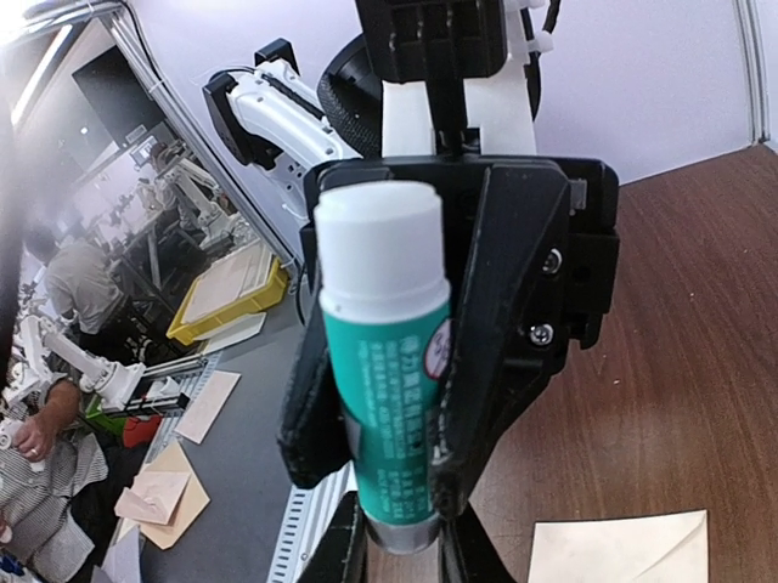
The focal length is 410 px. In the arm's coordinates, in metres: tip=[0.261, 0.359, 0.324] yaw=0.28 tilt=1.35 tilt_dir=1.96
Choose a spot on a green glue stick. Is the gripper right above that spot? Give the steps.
Green glue stick: at (384, 296)
Spot straight below the gripper: (401, 509)
Offset right in the image ~ 0.027 m, after correcting for the viewing angle (in raw pixels, the point is left of the landing spot)
Offset up in the image ~ 0.002 m
Image right, in the arm's axes = (cos(yaw), sin(yaw)) = (cos(0.28), sin(0.28)) = (0.961, 0.276)
Image up, in the arm's axes = (-sin(yaw), cos(yaw)) = (-0.276, 0.961)
Move = offset right * image right + offset up * image up = 0.027 * (0.961, 0.276) + 0.002 * (-0.276, 0.961) = (0.025, 0.009) m
Target = tip + move = (0.261, 0.359) + (0.025, 0.009) = (0.286, 0.368) m
Length of the move = sqrt(0.025**2 + 0.009**2) = 0.027 m
Lined up (within 0.02 m)? 0.027 >= 0.02, so no
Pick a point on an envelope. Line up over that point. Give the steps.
Envelope: at (654, 549)
Spot straight below the gripper: (401, 509)
Offset right in the image ~ 0.093 m
Offset up in the image ~ 0.027 m, after correcting for the viewing angle (in raw pixels, the point is below the landing spot)
Image right, in the arm's axes = (cos(yaw), sin(yaw)) = (cos(0.28), sin(0.28)) = (0.961, 0.276)
Image up, in the arm's axes = (-sin(yaw), cos(yaw)) = (-0.276, 0.961)
Move = offset right * image right + offset up * image up = 0.093 * (0.961, 0.276) + 0.027 * (-0.276, 0.961) = (0.082, 0.052) m
Target = tip + move = (0.261, 0.359) + (0.082, 0.052) = (0.343, 0.411) m
Length of the move = sqrt(0.082**2 + 0.052**2) = 0.097 m
Lined up before moving (within 0.02 m)? 0.097 >= 0.02, so no
